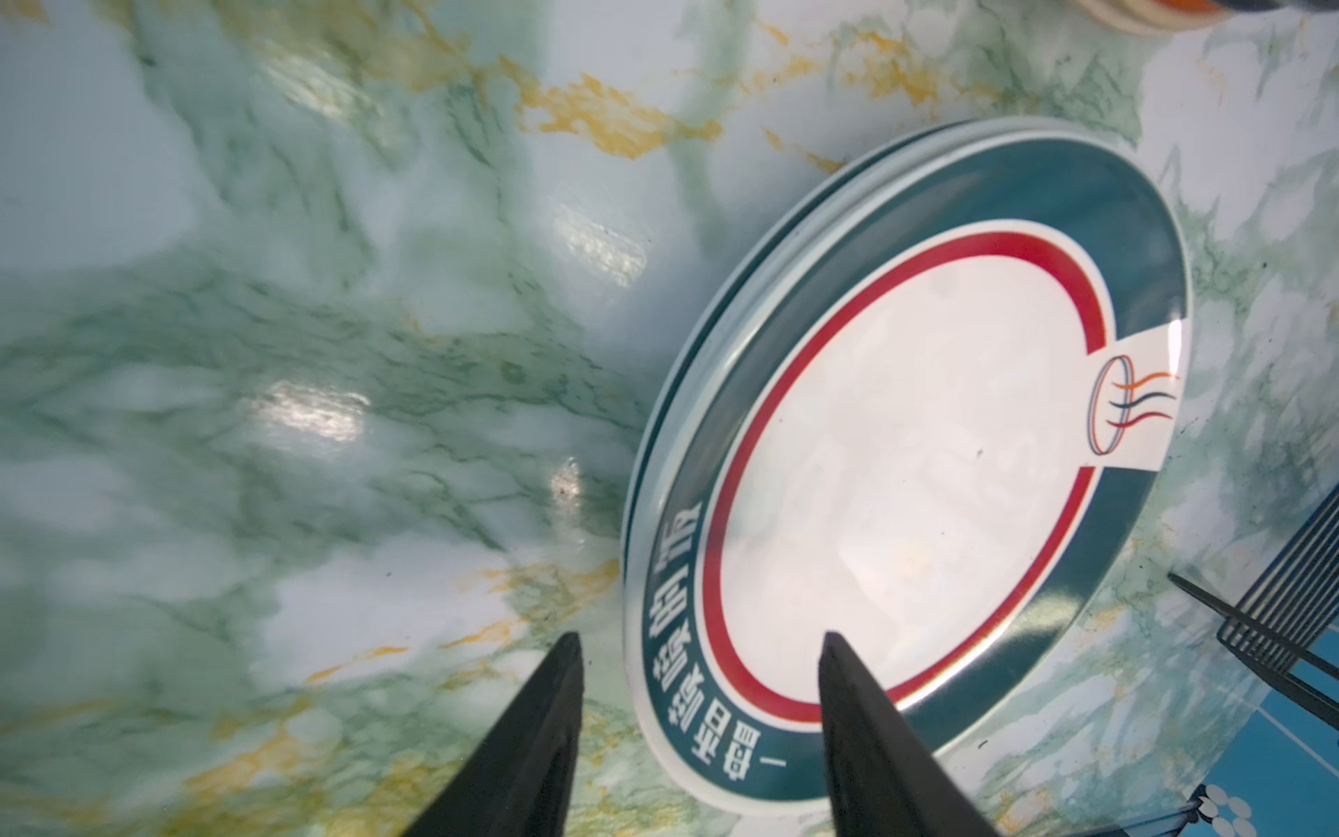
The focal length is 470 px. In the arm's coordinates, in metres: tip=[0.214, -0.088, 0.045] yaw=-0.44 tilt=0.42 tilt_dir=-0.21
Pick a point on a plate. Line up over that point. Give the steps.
Plate: at (904, 451)
Going straight down, the gripper lands at: (674, 623)
Gap right in the image ≈ 0.075 m
Gap up in the image ≈ 0.017 m
Image right, in the arm's axes = (cos(yaw), sin(yaw)) = (cos(-0.44), sin(-0.44)) = (0.905, -0.426)
Image up, in the arm's axes = (-sin(yaw), cos(yaw)) = (0.426, 0.905)
Move = gap right × image right + gap up × image up = 0.075 × (0.905, -0.426) + 0.017 × (0.426, 0.905) = (0.075, -0.017) m
Target = tip + move = (0.214, -0.088) + (0.075, -0.017) = (0.289, -0.105) m
Distance to move = √(0.075² + (-0.017)²) = 0.077 m
Already lined up (within 0.02 m)? 0.077 ≥ 0.02, so no
